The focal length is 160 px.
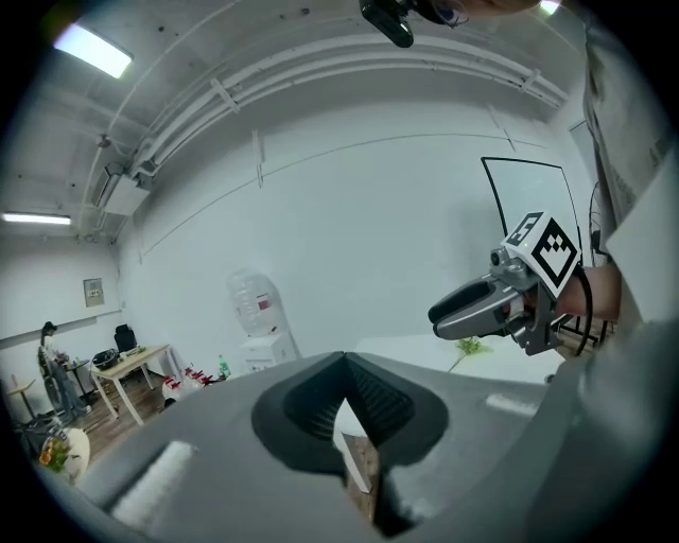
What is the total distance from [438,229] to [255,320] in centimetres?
143.5

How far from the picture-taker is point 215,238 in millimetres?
1251

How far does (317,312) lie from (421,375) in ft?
3.80

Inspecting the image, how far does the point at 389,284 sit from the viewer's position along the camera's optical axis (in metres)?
1.09

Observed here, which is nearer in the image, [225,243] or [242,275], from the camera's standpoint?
[242,275]

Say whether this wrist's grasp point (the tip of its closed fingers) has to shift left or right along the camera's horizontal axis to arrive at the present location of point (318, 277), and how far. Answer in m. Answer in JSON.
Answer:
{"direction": "left", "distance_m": 0.172}

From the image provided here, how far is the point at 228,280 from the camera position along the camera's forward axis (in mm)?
983

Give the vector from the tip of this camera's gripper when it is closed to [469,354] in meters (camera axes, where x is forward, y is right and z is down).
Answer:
(0.398, 0.513, 0.280)

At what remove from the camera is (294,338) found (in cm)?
121.9

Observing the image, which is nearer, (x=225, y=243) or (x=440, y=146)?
(x=440, y=146)

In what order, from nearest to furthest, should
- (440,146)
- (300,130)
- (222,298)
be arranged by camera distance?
(440,146) < (300,130) < (222,298)

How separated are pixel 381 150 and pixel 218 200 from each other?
1.51 m

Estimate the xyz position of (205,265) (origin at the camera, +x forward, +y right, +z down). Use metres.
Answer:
(1.290, -1.330, -0.072)

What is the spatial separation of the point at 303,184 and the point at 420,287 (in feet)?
3.80

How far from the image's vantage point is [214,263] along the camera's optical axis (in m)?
1.27

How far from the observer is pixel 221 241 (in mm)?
1244

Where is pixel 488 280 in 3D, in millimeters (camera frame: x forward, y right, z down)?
(180, 208, 11)

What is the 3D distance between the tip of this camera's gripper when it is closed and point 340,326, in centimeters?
110.6

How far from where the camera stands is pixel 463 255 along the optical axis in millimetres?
1003

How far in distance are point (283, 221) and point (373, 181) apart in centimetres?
73.0

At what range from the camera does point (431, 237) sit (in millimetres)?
1029

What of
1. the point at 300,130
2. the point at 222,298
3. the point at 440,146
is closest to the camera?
the point at 440,146

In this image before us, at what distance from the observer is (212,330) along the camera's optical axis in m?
1.34

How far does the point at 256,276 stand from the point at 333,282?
1.855ft

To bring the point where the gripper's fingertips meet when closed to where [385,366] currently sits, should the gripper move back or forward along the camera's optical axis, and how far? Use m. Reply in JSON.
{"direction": "back", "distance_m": 0.027}

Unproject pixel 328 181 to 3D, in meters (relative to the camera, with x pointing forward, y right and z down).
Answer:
(1.089, -0.097, -0.676)

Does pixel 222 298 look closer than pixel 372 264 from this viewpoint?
No
